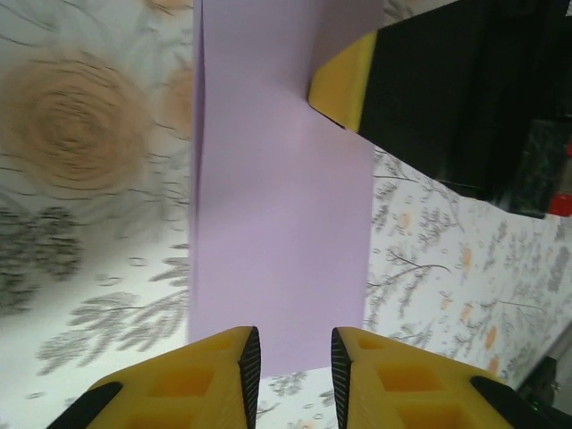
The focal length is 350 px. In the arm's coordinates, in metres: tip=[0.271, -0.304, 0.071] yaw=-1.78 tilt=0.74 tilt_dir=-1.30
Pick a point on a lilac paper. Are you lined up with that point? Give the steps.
Lilac paper: at (284, 194)
Spot straight below the gripper: (206, 288)
Gap right in the picture ~ 0.039 m
Gap up in the picture ~ 0.035 m
Picture right, in the arm's axes = (cos(yaw), sin(yaw)) = (cos(-1.78), sin(-1.78)) = (-0.208, -0.978)
Picture up, in the arm's axes = (-sin(yaw), cos(yaw)) = (0.978, -0.208)
Move = gap right * picture right + gap up * picture up = 0.039 * (-0.208, -0.978) + 0.035 * (0.978, -0.208) = (0.026, -0.045) m
Goal = tip + move = (0.271, -0.304) + (0.026, -0.045) = (0.297, -0.349) m
Distance to move = sqrt(0.026**2 + (-0.045)**2) = 0.052 m
Lined up (within 0.02 m)? 0.052 >= 0.02, so no
